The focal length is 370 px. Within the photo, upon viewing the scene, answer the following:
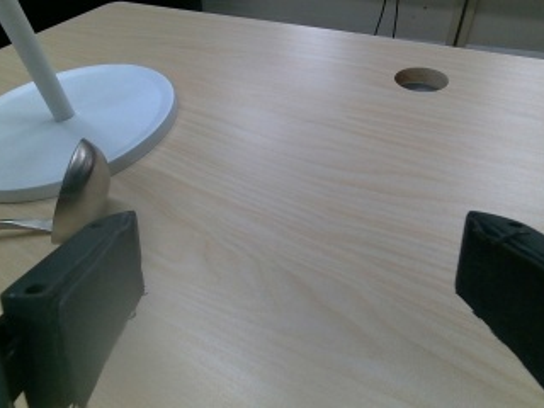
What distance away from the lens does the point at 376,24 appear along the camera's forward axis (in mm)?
1304

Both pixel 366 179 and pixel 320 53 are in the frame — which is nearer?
pixel 366 179

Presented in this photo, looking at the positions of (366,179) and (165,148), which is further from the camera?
(165,148)

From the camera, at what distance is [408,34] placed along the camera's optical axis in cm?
130.9

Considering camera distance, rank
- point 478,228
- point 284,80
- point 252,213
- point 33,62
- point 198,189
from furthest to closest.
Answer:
point 284,80
point 33,62
point 198,189
point 252,213
point 478,228

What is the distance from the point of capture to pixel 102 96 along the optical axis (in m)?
0.358

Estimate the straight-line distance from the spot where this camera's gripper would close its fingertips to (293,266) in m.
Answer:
0.105

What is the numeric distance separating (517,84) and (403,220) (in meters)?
0.207

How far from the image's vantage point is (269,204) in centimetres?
24.9

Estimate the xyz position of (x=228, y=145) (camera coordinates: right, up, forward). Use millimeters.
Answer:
(-35, 48, 300)

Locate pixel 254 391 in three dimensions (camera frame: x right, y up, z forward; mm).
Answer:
(-8, -86, 167)

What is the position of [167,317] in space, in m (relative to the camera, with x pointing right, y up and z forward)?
(-0.056, -0.061, 0.197)

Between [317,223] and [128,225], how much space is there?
0.171 meters

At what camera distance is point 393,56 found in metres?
0.388

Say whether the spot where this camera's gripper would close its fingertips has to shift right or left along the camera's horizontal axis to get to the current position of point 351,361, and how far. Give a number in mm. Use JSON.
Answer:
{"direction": "right", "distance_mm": 30}

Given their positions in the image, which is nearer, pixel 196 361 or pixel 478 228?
pixel 478 228

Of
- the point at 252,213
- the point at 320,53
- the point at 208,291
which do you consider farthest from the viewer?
the point at 320,53

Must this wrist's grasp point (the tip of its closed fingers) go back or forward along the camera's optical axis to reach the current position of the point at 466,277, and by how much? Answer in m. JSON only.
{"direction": "back", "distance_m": 0.019}

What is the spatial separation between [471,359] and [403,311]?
0.035 m

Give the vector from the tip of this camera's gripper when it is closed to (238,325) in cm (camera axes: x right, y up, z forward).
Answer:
(-2.4, -5.4, 7.8)

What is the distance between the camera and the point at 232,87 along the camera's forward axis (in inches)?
14.52

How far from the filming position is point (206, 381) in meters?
0.172

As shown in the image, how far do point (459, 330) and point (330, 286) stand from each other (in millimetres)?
65

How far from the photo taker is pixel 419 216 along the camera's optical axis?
232 millimetres

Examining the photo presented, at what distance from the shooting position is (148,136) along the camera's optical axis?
301 mm

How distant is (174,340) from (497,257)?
0.156 metres
